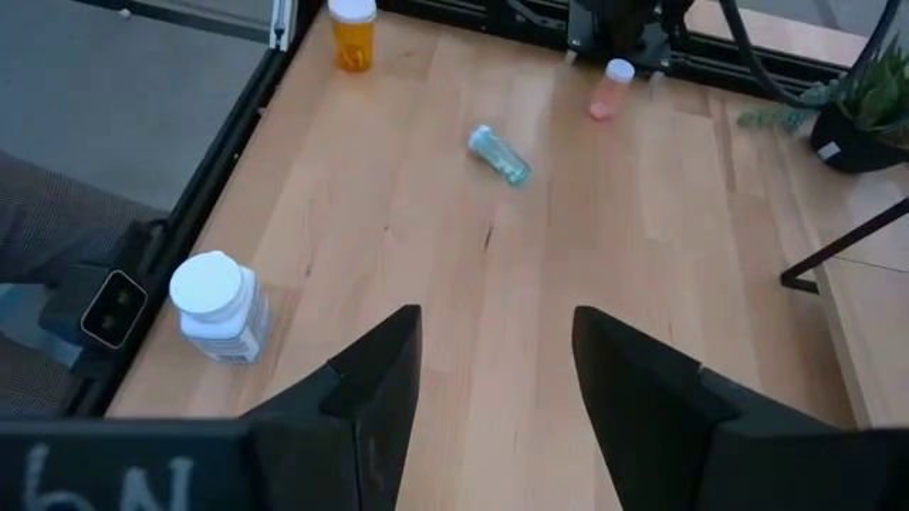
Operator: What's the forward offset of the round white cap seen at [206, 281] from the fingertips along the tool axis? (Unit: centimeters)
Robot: 14.9 cm
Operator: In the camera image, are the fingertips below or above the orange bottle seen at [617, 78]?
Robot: Below
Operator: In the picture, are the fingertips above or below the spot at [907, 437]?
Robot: Above
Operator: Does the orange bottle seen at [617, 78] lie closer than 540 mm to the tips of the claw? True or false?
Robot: True
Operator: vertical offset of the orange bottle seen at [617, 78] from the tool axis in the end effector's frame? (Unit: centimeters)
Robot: Up: 5.8 cm
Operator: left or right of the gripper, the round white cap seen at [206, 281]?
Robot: Left
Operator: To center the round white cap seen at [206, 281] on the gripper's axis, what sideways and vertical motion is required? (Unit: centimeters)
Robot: Left: 15.6 cm / down: 5.4 cm
